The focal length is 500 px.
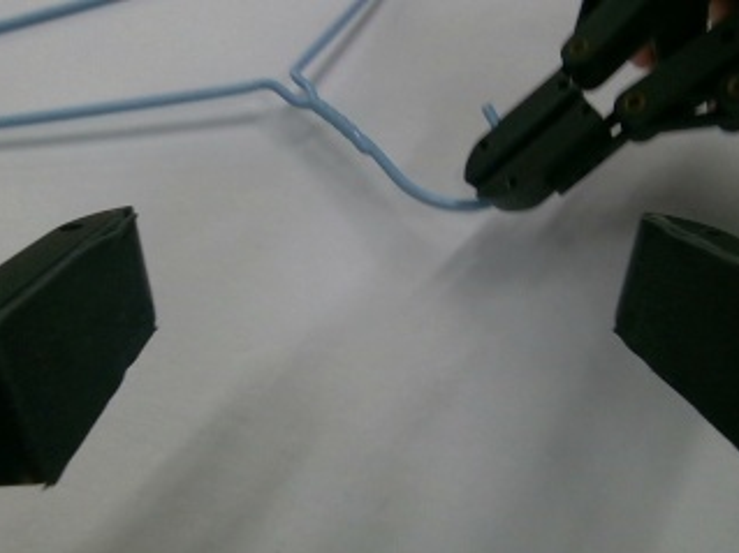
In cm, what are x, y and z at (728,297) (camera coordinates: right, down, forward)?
(5.2, 0.3, 7.3)

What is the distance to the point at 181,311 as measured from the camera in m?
0.152

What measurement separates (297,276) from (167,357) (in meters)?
0.047

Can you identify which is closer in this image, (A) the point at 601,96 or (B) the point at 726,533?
(B) the point at 726,533

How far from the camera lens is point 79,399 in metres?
0.070

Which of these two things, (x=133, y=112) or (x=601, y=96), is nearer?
(x=133, y=112)

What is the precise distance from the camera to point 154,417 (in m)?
0.134

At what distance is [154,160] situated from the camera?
18.0cm

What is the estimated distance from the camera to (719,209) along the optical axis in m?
0.226

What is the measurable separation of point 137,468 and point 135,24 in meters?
0.190

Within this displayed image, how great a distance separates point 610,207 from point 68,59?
231 mm

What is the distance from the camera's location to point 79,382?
7.0 cm

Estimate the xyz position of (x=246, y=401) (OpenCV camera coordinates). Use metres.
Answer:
(-0.035, 0.035, 0.142)

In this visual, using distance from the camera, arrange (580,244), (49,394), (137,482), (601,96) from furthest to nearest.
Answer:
(601,96)
(580,244)
(137,482)
(49,394)

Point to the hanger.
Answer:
(214,96)

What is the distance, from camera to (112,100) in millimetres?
192

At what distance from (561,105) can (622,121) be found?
0.017 m

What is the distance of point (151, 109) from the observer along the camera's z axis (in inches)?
7.60
